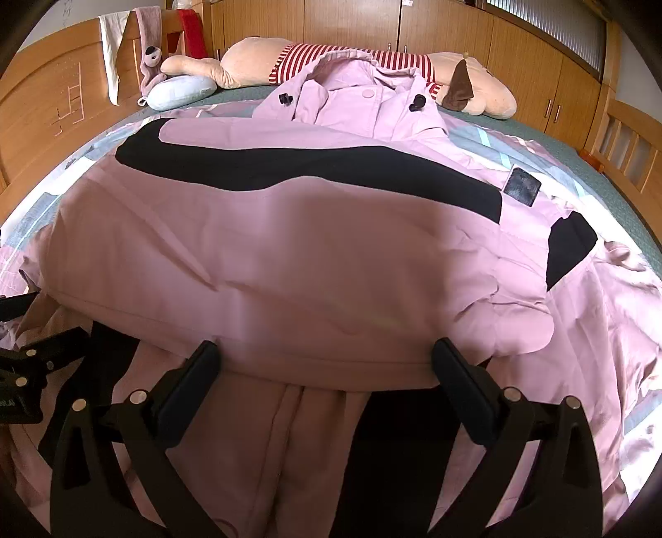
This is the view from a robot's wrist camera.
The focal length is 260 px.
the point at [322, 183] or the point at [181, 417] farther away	the point at [322, 183]
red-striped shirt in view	yes
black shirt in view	no
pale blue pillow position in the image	[182, 93]
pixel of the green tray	no green tray in view
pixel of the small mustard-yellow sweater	not found
